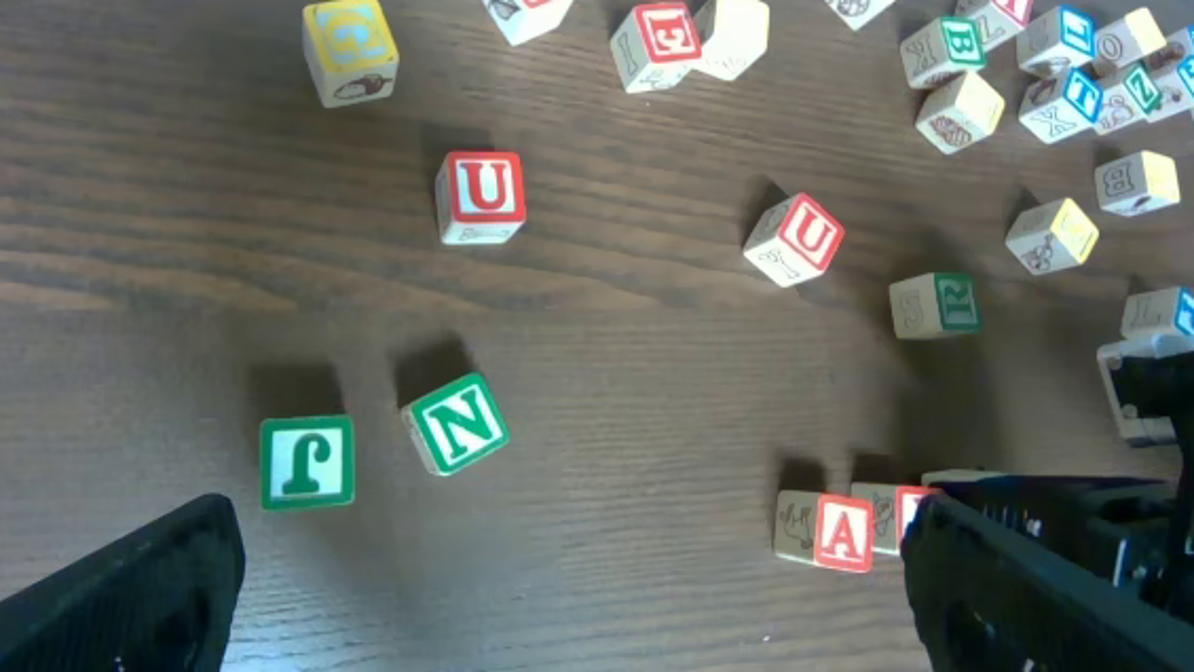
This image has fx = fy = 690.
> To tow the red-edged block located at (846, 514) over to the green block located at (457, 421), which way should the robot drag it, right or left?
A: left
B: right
A
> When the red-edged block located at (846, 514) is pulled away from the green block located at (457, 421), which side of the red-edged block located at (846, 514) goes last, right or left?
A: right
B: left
B
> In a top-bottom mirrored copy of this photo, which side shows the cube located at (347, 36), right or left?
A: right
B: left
B
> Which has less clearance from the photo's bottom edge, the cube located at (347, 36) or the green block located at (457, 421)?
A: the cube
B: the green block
B
